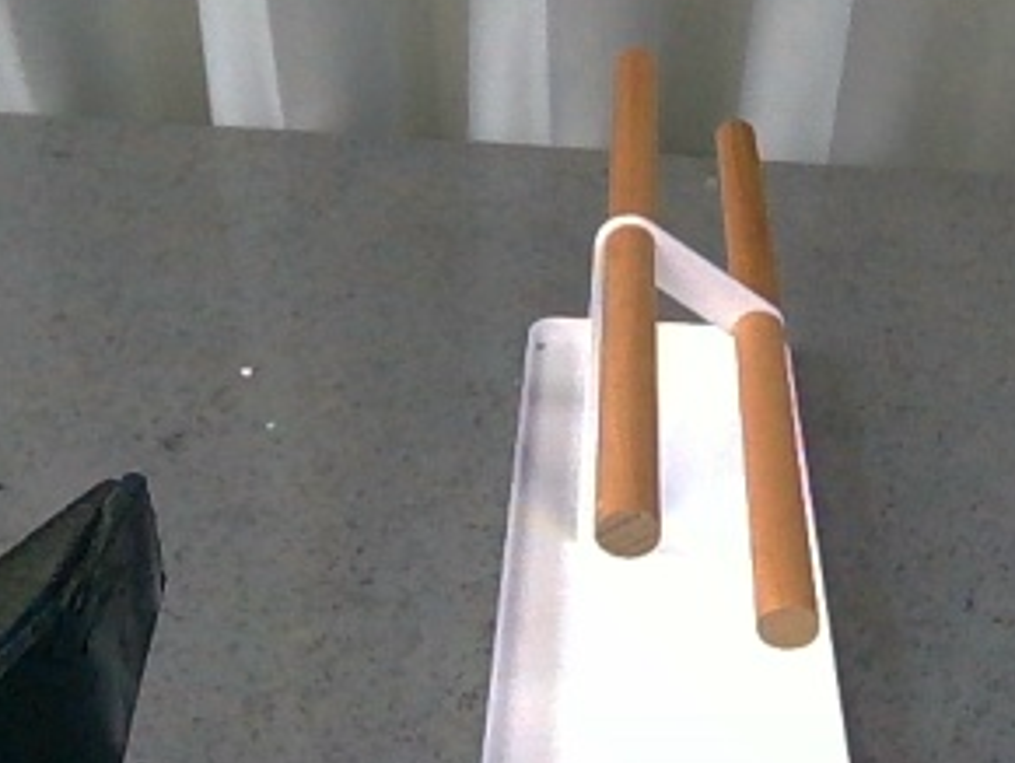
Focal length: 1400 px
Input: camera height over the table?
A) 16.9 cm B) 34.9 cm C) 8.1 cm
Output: B
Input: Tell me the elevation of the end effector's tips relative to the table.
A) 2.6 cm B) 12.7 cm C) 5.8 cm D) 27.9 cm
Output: D
